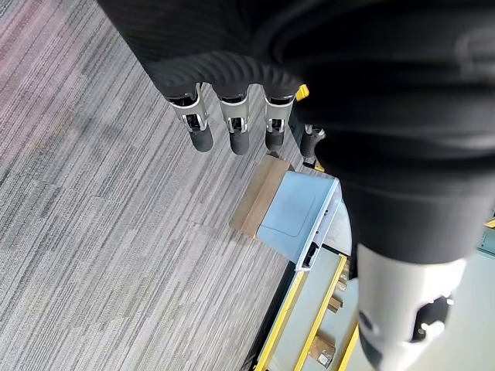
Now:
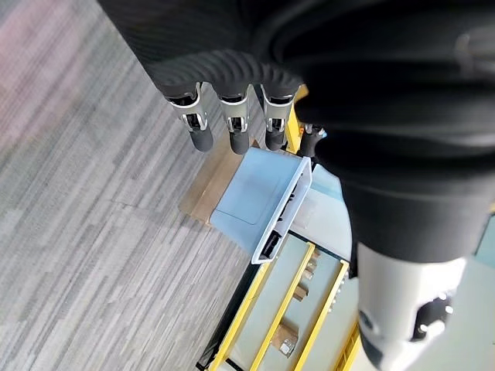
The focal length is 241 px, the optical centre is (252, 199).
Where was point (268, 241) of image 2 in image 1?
[308, 251]
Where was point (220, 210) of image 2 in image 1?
[264, 225]
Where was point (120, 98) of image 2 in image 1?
hidden
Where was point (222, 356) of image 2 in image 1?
[261, 367]
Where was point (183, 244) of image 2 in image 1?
[232, 256]
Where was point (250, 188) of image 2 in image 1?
[290, 206]
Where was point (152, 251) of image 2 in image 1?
[210, 262]
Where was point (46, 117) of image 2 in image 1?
[155, 163]
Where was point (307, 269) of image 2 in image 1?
[340, 280]
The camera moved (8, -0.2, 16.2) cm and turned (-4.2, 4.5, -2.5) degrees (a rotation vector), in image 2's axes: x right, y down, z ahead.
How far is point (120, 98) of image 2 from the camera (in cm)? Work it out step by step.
Same point in image 1: hidden, so can't triangulate
Estimated depth ≈ 53.6 cm
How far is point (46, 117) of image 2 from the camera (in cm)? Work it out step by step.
Same point in image 1: (155, 163)
Lens distortion: small
With the camera's turn undone = (155, 163) rotated by (4.2, -4.5, 2.5) degrees = (133, 138)
Shift in x = 133 - 46 = 87 px
Pixels from centre = 133 - 252 = -119 px
Depth = (focal length · move right - pixels from centre · move ahead) / shift = (241 · 8 - (-119) · 16.2) / 87 = (1928 - (-1927.8)) / 87 = 3855.8 / 87 = 44.3 cm
